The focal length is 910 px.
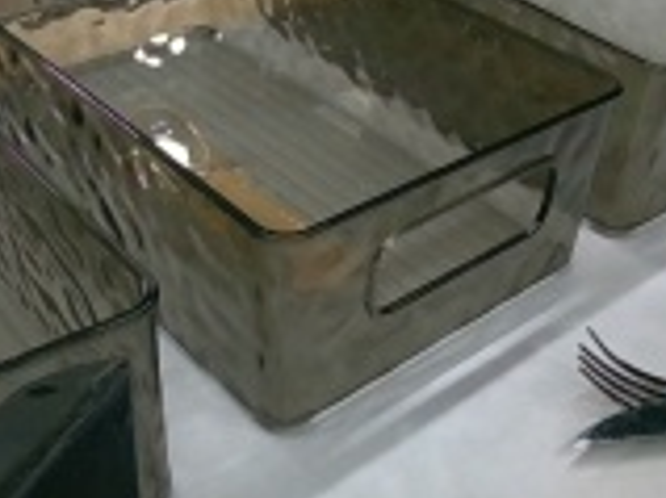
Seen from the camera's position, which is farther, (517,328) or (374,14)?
(374,14)

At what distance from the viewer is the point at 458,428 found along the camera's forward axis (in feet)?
0.925

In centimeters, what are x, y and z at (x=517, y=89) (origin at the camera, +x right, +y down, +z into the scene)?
(7.1, -6.0, 34.7)

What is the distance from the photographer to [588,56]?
0.345 metres

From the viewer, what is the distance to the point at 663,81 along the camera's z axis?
1.071 feet

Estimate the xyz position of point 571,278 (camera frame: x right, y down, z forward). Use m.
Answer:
(0.093, 0.011, 0.347)

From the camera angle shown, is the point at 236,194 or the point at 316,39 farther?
the point at 316,39

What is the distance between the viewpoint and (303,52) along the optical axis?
45.6cm

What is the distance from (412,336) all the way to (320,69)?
0.191 metres

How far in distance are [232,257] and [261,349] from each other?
2.8 cm

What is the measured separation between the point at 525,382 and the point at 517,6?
157 millimetres

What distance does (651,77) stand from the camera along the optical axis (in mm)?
326

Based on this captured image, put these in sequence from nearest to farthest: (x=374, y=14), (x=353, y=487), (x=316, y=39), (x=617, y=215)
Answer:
(x=353, y=487), (x=617, y=215), (x=374, y=14), (x=316, y=39)

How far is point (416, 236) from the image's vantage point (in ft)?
1.186

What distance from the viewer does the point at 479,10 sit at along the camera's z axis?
13.81 inches

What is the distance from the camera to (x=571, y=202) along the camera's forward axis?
323mm

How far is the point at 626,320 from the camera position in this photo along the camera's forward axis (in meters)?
0.328

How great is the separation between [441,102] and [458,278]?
111 millimetres

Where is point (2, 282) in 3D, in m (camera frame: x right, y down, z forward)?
(-0.115, 0.013, 0.328)

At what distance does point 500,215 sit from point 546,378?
94 millimetres

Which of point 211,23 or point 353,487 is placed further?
point 211,23

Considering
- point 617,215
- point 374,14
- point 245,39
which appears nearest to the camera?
point 617,215

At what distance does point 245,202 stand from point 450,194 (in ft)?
0.409
